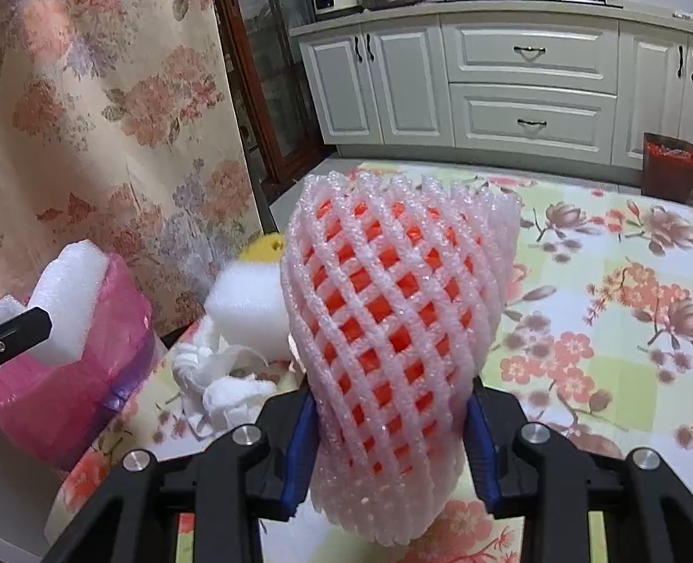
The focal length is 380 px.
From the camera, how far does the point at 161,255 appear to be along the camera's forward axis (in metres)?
0.54

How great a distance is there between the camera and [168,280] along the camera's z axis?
0.56 meters

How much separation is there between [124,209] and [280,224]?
128.7 centimetres

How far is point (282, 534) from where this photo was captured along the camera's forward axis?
20.0 centimetres

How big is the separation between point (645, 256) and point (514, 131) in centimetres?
138.4

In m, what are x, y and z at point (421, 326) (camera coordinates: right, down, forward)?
(0.017, 0.011, 0.087)

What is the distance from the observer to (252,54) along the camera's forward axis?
1.75 m

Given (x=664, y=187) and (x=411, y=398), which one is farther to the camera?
(x=664, y=187)

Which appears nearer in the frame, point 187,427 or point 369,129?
point 187,427

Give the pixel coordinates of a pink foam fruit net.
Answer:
(393, 332)

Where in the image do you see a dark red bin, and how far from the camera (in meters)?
(670, 167), 0.956 meters

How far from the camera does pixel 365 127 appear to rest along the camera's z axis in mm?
1841

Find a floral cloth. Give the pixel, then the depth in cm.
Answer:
[670,357], 20.2 cm

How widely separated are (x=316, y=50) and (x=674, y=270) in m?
1.86

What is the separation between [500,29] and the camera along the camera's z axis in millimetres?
1164

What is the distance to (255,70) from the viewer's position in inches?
66.76

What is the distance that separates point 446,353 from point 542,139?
5.393 feet

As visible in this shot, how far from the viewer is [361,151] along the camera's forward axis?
6.509 ft

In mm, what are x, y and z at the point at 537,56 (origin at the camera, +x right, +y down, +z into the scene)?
(725, -887, 1160)

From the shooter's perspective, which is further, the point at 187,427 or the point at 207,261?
the point at 207,261
